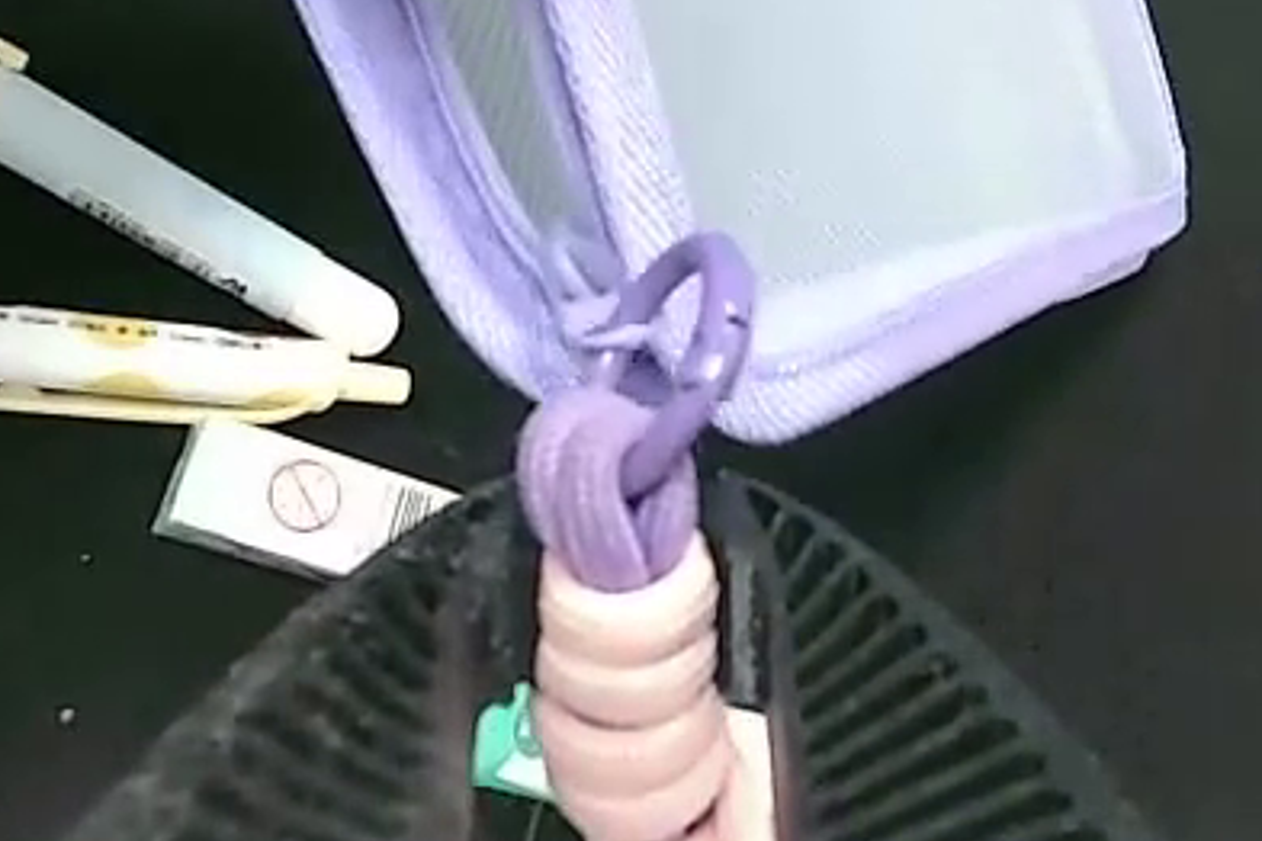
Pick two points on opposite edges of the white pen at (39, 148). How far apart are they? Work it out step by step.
Real size: about 1.2 cm
Endpoints: (24, 176), (67, 100)
Size in pixels = sqrt((67 - 24)^2 + (176 - 100)^2) = 87 px
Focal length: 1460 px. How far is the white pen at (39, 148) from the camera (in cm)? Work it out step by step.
Distance from the camera = focal length * real size / size in pixels = 1460 * 1.2 / 87 = 20.1 cm
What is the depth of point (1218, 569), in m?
0.28
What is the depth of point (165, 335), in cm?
20.2
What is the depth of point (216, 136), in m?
0.22
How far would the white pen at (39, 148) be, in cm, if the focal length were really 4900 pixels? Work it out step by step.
Distance from the camera = focal length * real size / size in pixels = 4900 * 1.2 / 87 = 67.6 cm
